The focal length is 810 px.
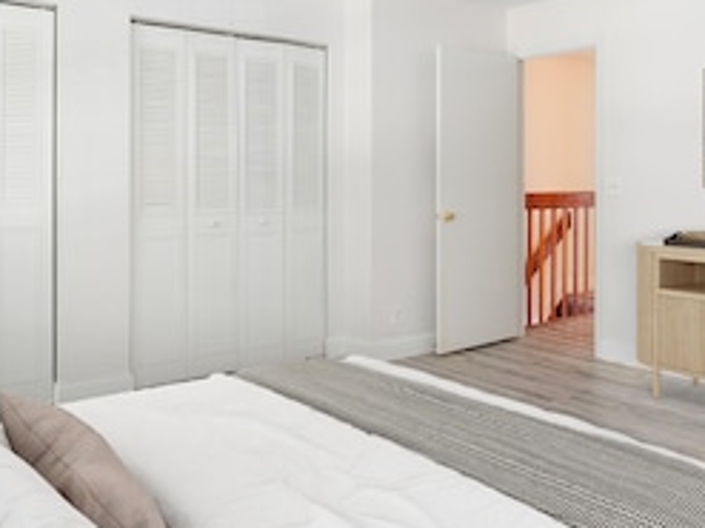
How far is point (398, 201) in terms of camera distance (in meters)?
5.33

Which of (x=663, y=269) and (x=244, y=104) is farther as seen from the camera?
(x=244, y=104)

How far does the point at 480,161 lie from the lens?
17.8 ft

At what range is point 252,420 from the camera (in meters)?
2.29

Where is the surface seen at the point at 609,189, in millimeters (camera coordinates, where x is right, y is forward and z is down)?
(1650, 4925, -473)

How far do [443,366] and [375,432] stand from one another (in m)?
3.01

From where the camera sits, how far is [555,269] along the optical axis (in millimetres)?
6764

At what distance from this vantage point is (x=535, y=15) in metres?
5.41

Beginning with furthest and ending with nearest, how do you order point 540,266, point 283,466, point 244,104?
point 540,266
point 244,104
point 283,466

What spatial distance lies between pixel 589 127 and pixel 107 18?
475cm

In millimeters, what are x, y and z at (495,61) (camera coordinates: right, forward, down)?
(1000, 5395, -1411)

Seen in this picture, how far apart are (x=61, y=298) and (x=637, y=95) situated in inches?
134

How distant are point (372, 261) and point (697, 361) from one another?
2117 millimetres

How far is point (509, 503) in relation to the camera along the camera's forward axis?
1.64m

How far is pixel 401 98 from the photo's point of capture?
5.23m

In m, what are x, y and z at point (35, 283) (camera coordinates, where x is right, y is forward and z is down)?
(-1.53, 4.48, 0.07)

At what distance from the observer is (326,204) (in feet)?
17.6

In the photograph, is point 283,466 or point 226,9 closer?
point 283,466

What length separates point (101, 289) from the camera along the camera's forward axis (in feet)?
15.2

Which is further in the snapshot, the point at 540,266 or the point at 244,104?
the point at 540,266

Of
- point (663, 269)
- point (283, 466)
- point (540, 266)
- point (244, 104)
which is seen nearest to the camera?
point (283, 466)

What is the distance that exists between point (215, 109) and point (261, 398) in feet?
9.05

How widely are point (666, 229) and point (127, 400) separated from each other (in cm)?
325
